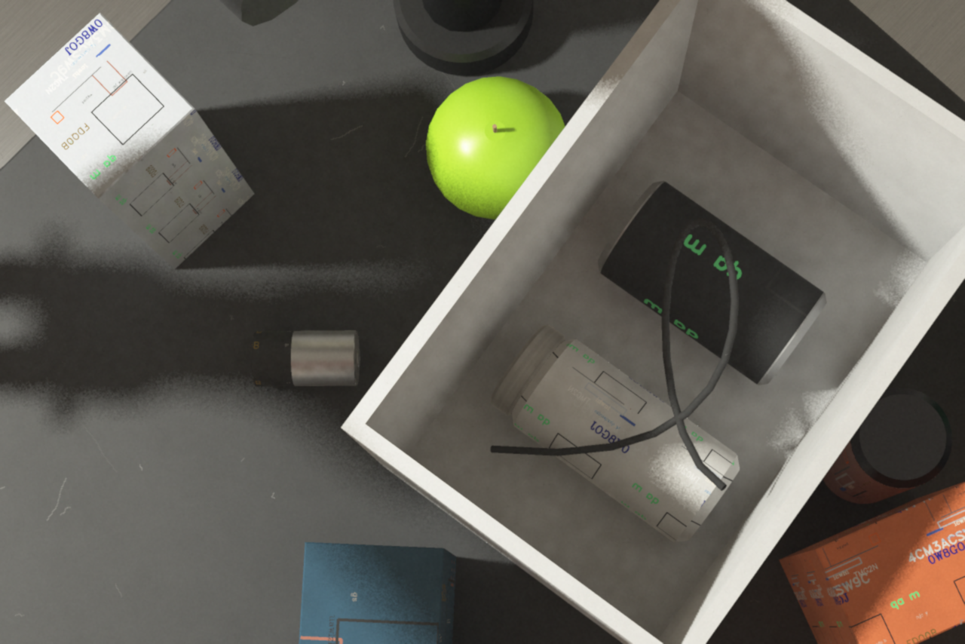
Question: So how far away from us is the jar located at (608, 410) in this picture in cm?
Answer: 103.8 centimetres

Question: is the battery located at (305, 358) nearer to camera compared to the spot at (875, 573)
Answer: no

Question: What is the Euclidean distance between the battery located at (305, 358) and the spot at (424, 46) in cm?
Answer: 20.2 centimetres

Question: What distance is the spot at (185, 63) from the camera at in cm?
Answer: 114.8 centimetres

